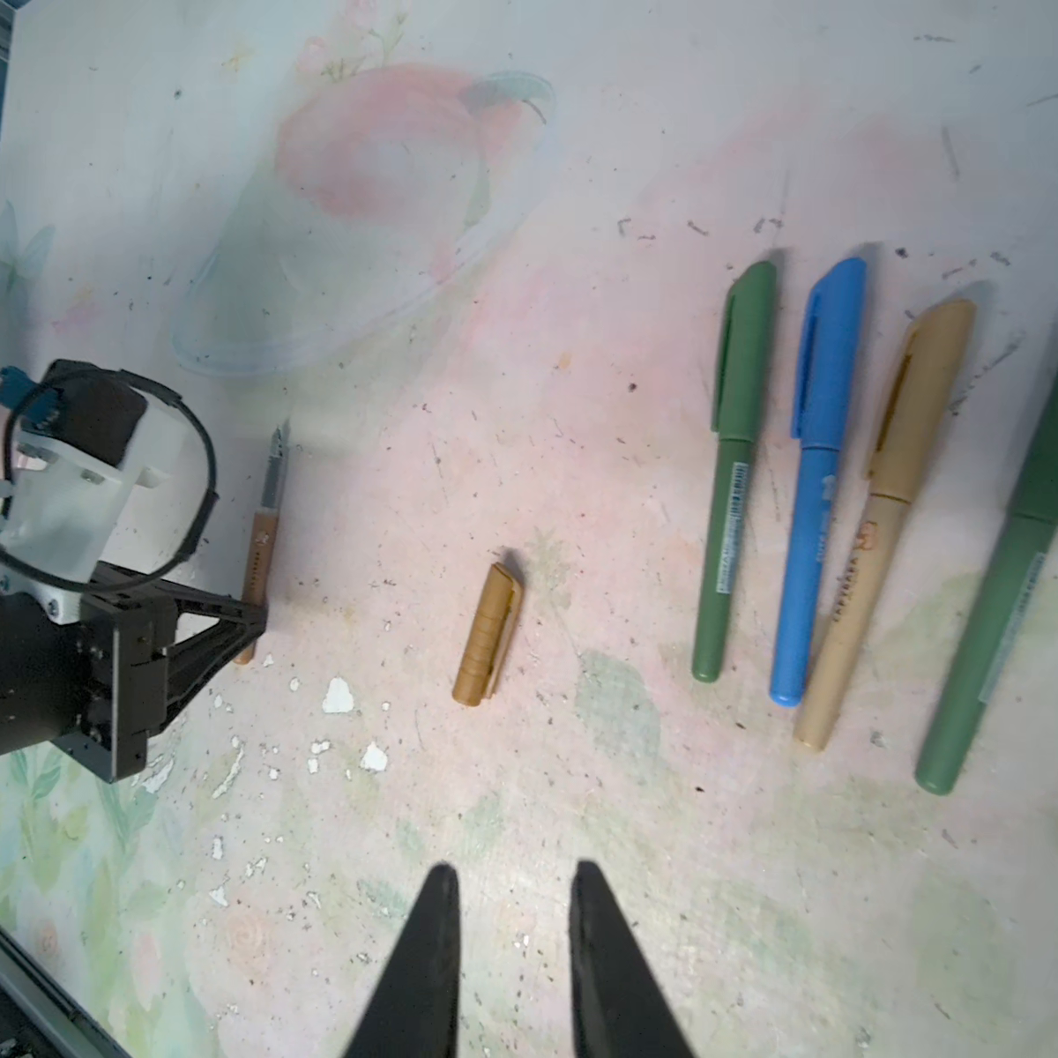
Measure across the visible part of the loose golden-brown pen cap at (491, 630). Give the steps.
Real size ~ 5.9 cm
Edge pixels: (470, 706), (510, 568)
Apparent size = sqrt((510 - 470)**2 + (706 - 568)**2) = 144 px
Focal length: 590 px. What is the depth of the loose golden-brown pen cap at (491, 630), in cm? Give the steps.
Distance = focal length * real size / apparent size = 590 * 5.9 / 144 = 24.2 cm
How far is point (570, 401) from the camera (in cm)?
25.2
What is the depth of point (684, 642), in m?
0.225
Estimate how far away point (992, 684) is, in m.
0.175
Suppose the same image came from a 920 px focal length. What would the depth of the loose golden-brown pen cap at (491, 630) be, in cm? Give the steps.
Distance = focal length * real size / apparent size = 920 * 5.9 / 144 = 37.7 cm
